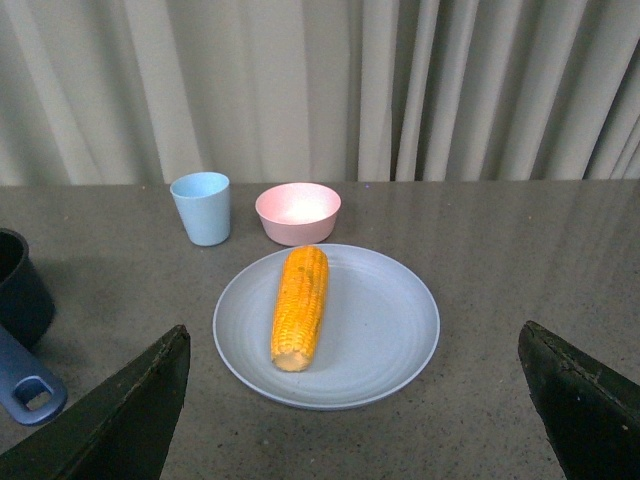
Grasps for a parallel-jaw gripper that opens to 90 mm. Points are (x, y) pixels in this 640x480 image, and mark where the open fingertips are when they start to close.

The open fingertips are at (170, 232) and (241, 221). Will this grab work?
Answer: No

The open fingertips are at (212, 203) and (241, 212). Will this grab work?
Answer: Yes

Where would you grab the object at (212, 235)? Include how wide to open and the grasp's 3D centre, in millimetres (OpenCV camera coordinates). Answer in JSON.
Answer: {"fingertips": [[172, 220], [241, 206]], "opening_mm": 90, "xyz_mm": [-148, -41, 524]}

